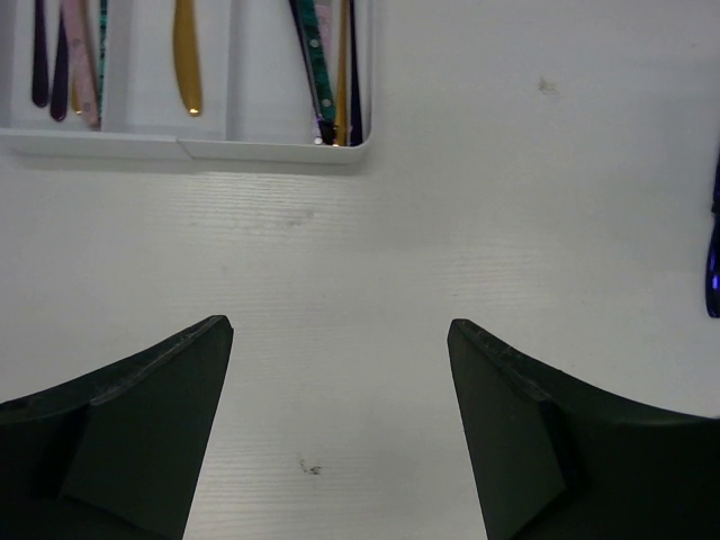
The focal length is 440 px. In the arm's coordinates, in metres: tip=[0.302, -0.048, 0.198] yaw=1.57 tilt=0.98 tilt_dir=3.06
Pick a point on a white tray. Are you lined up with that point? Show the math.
White tray: pixel (255, 118)
Spot straight below the gripper: (320, 322)
Offset right in the image: about -0.051 m
Offset up in the image: about 0.153 m
Image right, in the arm's axes = (cos(yaw), sin(yaw)) = (cos(1.57), sin(1.57)) = (0.001, 1.000)
Image up, in the arm's axes = (-sin(yaw), cos(yaw)) = (-1.000, 0.001)
Move = offset right * image right + offset up * image up = -0.051 * (0.001, 1.000) + 0.153 * (-1.000, 0.001) = (-0.153, -0.051) m
Target = tip + move = (0.302, -0.048) + (-0.153, -0.051) = (0.149, -0.099) m
Length of the move = sqrt((-0.153)^2 + (-0.051)^2) = 0.161 m
Lined up (within 0.02 m)? 0.161 >= 0.02, so no
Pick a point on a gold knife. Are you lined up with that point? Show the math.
Gold knife: pixel (183, 28)
Spot straight below the gripper: (320, 322)
Offset right in the image: about -0.105 m
Offset up in the image: about 0.217 m
Image right, in the arm's axes = (cos(yaw), sin(yaw)) = (cos(1.57), sin(1.57)) = (0.001, 1.000)
Image up, in the arm's axes = (-sin(yaw), cos(yaw)) = (-1.000, 0.001)
Move = offset right * image right + offset up * image up = -0.105 * (0.001, 1.000) + 0.217 * (-1.000, 0.001) = (-0.217, -0.105) m
Target = tip + move = (0.302, -0.048) + (-0.217, -0.105) = (0.085, -0.153) m
Length of the move = sqrt((-0.217)^2 + (-0.105)^2) = 0.241 m
Lined up (within 0.02 m)? 0.241 >= 0.02, so no
